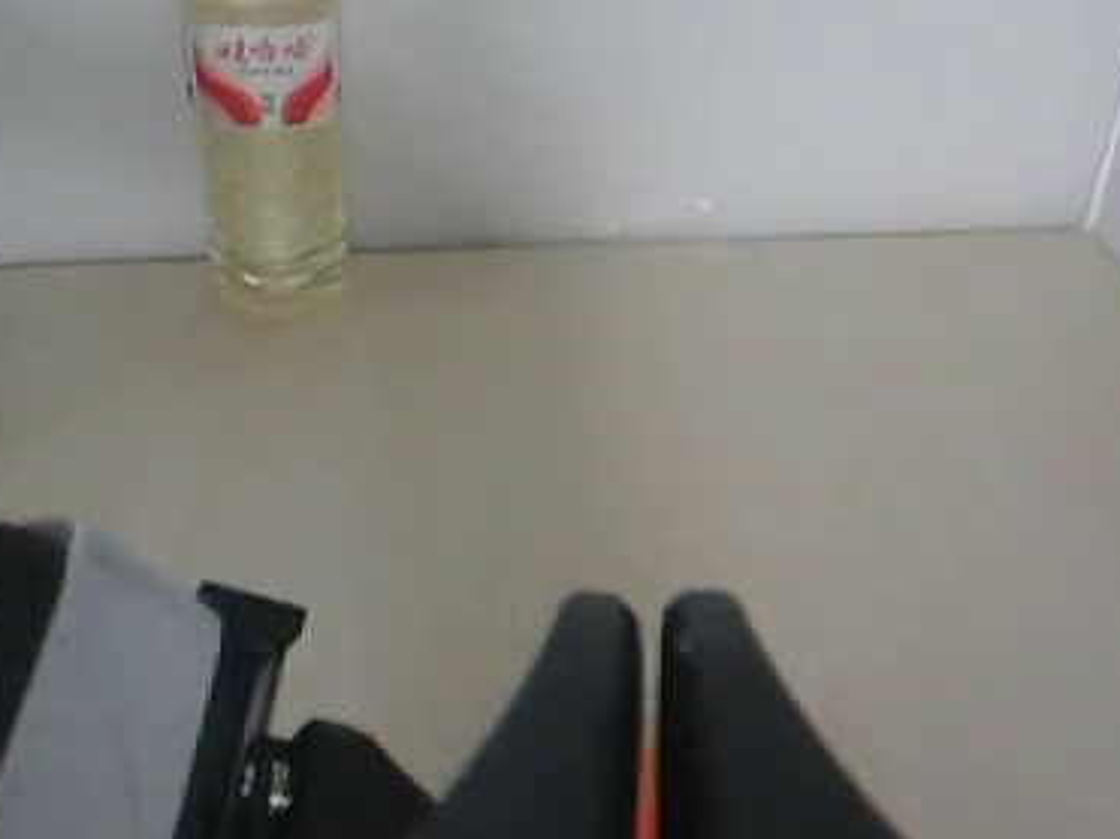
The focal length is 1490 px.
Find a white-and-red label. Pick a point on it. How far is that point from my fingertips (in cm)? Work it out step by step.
Where the fingertips would meet: pixel (670, 705), depth ≈ 12.0 cm
White-and-red label: pixel (261, 76), depth ≈ 59.6 cm
Ahead = object depth - fingertip depth = 59.6 - 12.0 = 47.6 cm
Right of the fingertips ≈ -16.6 cm
Down from the fingertips ≈ -12.5 cm
Straight-line distance = √(ahead² + right² + down²) = √(47.6² + (-16.6)² + (-12.5)²) = 51.9 cm
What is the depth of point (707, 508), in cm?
58.6
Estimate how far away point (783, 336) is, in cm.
69.3
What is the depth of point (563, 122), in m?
0.71
